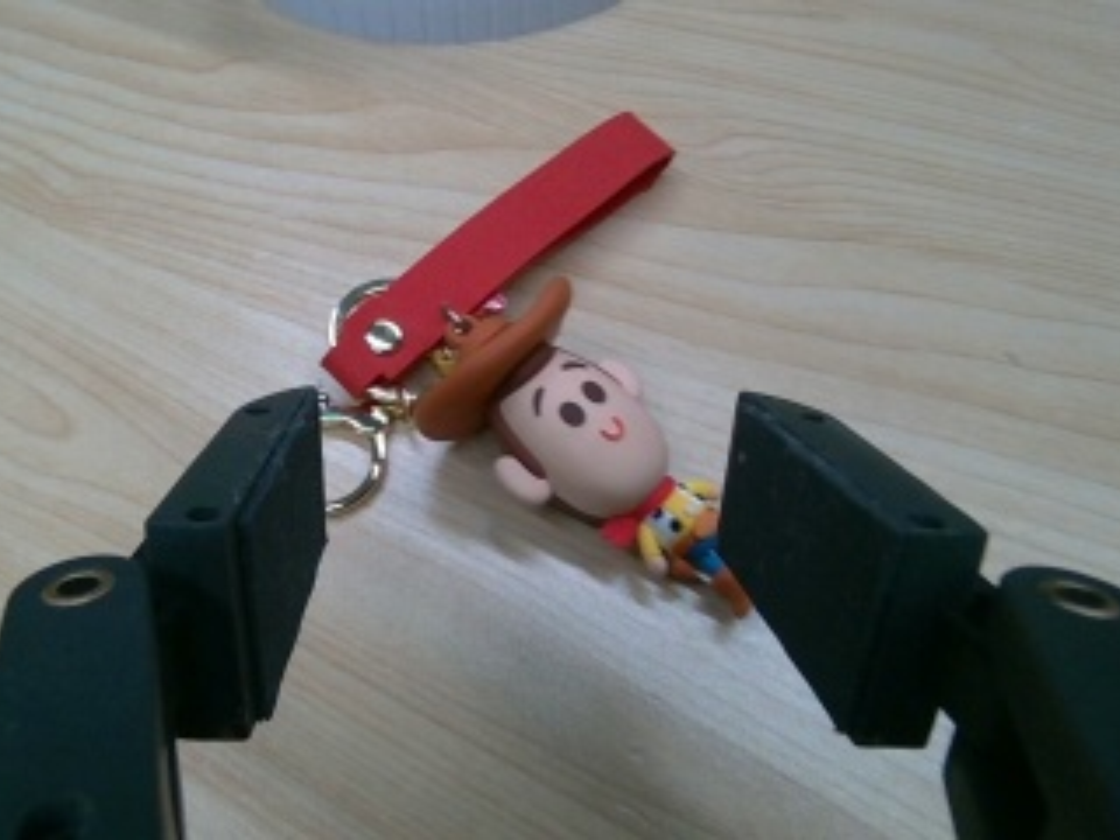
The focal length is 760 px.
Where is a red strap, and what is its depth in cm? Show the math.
Position in the image: (607, 166)
Edges: (470, 222), (511, 275)
Size in the image = √((511 - 470)² + (275 - 222)²) = 67 px
True size ≈ 1.5 cm
Depth = focal length · true size / size in the image = 760 · 1.5 / 67 = 17.0 cm
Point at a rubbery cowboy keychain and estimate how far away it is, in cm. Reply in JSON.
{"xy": [561, 407], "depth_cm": 13.7}
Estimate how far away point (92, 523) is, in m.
0.156
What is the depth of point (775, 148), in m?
0.208
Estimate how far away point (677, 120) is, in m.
0.215
